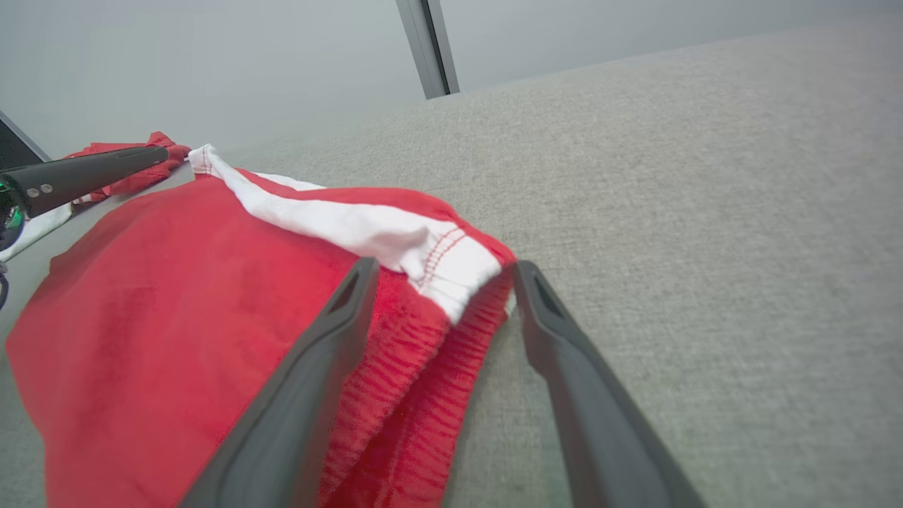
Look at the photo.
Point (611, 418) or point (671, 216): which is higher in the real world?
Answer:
point (611, 418)
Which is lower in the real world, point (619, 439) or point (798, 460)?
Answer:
point (798, 460)
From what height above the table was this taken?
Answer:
approximately 110 millimeters
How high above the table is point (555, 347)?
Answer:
approximately 37 millimeters
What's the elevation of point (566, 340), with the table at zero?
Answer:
approximately 36 millimeters
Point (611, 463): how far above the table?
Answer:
approximately 40 millimeters
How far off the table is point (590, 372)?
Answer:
approximately 38 millimeters
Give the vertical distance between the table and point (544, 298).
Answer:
approximately 32 millimeters
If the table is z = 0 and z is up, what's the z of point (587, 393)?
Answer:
approximately 38 millimeters
